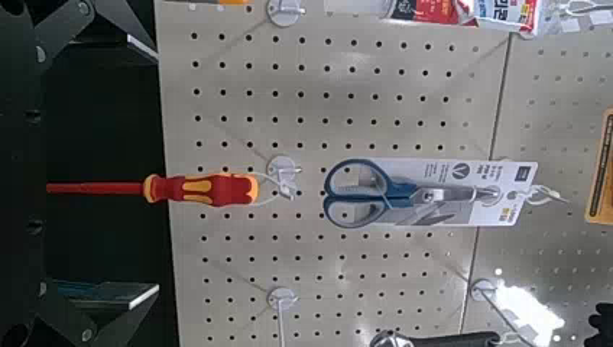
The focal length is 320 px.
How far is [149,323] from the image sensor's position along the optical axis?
0.422 meters

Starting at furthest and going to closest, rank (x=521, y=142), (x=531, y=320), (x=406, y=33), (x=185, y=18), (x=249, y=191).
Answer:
(x=531, y=320) > (x=521, y=142) > (x=406, y=33) > (x=185, y=18) > (x=249, y=191)

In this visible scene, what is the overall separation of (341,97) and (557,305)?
44.6 cm

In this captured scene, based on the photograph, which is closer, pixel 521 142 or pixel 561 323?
pixel 521 142

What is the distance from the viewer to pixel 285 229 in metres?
0.392

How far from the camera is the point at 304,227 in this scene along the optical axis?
0.394 meters

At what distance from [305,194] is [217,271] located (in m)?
0.149

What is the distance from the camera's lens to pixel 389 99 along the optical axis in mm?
367

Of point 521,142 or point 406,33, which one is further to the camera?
point 521,142

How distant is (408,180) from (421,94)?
0.127m

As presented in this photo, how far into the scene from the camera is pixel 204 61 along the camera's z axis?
33.9cm

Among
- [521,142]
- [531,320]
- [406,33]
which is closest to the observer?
[406,33]

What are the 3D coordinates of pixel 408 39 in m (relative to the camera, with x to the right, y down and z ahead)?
(0.113, -0.156, 0.354)

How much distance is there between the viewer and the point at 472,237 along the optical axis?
421 mm

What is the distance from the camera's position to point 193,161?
363 mm

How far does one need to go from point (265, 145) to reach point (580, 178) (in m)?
0.418

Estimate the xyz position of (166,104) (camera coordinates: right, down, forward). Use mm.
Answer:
(-157, -80, 346)

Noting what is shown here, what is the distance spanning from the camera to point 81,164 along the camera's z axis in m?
0.362

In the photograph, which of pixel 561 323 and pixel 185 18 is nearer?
pixel 185 18

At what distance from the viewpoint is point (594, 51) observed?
14.81 inches

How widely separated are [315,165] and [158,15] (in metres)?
0.233

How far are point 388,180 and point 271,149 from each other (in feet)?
0.473

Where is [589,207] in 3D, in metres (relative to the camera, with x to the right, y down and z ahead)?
(0.295, 0.032, 0.327)
